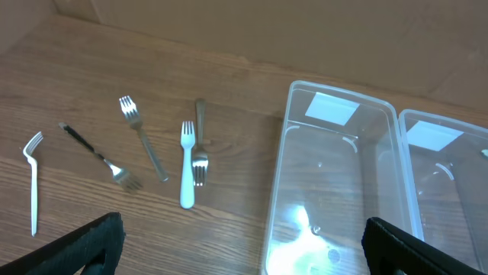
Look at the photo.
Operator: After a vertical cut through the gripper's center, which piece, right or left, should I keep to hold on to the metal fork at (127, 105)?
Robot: left
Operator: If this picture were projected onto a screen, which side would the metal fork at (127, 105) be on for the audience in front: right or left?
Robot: left
